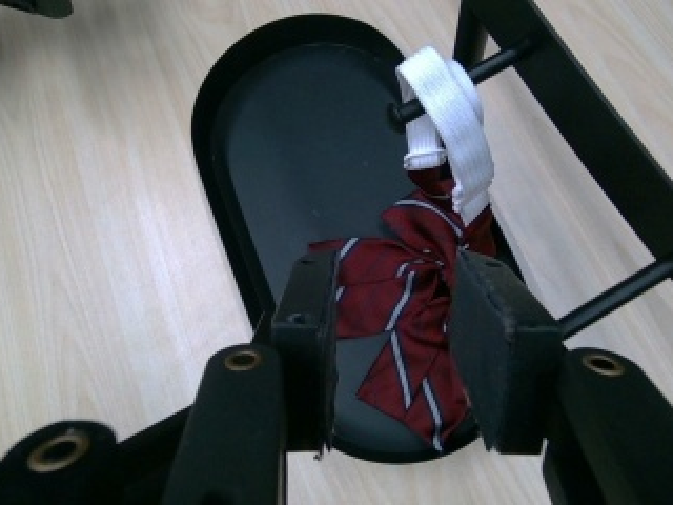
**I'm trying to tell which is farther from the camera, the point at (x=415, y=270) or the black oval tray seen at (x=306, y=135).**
the black oval tray seen at (x=306, y=135)

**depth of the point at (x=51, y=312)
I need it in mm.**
approx. 318 millimeters

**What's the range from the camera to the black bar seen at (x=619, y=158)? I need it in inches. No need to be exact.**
approx. 4 inches

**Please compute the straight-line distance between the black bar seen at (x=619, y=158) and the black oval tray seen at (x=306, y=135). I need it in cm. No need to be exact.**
approx. 24 centimeters

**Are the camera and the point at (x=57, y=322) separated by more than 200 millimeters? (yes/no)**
yes

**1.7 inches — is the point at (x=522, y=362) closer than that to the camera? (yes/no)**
no

